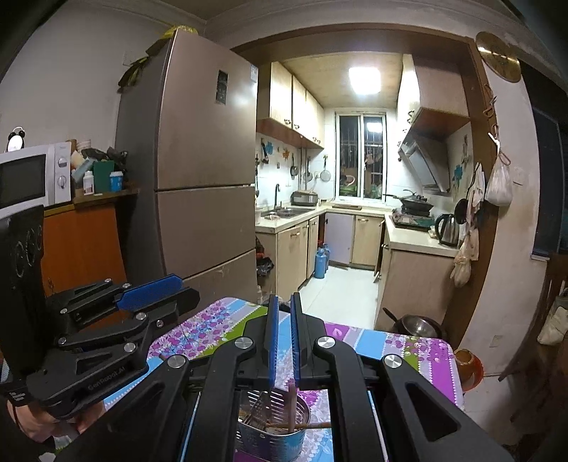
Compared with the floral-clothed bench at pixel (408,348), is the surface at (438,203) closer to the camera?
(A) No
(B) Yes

A

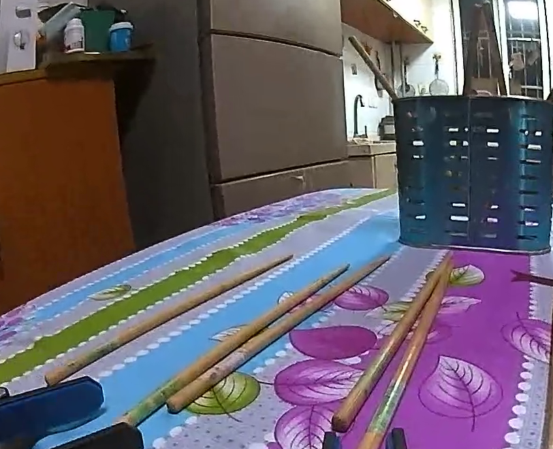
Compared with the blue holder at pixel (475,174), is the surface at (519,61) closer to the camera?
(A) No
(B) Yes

A

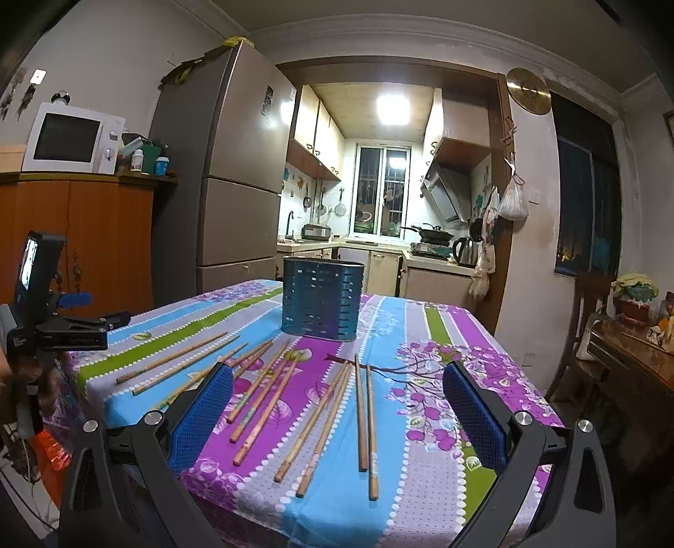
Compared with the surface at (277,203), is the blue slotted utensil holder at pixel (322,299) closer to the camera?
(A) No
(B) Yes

B

